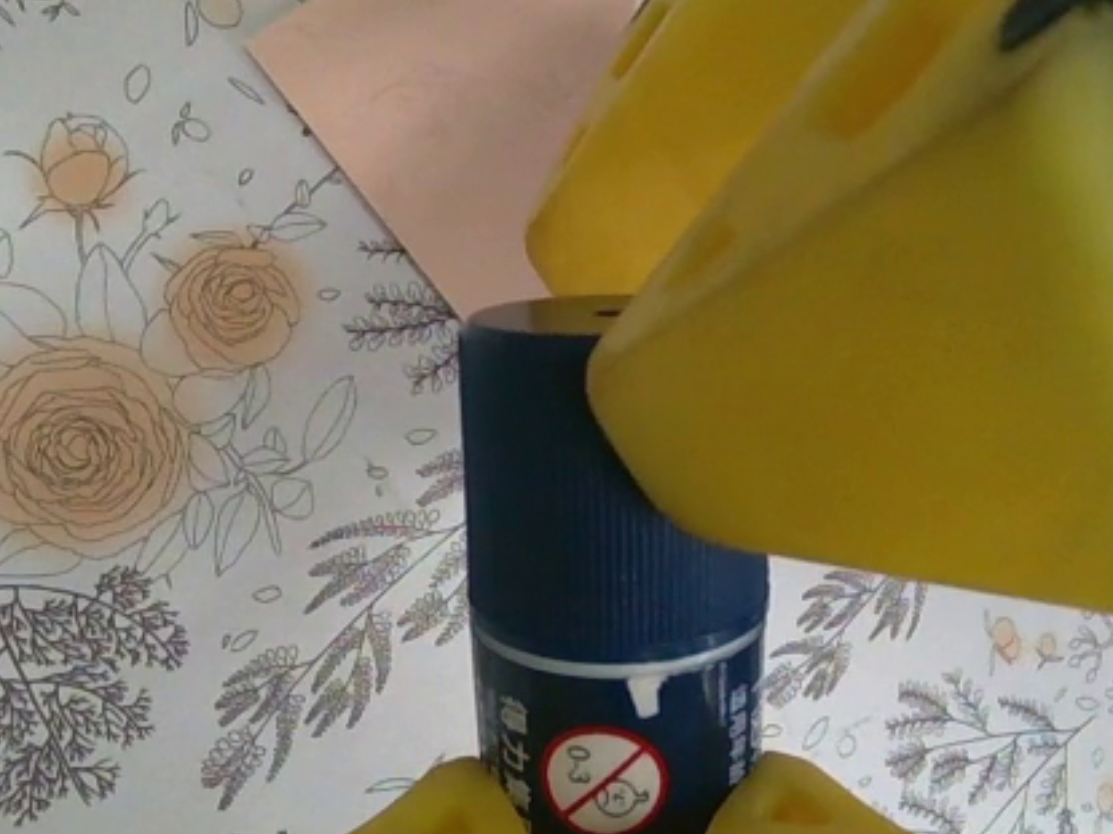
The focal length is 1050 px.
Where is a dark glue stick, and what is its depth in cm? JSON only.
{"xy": [620, 626], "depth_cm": 7.6}
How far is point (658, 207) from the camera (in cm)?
11.7
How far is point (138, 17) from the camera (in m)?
0.216
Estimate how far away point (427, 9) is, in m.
0.245
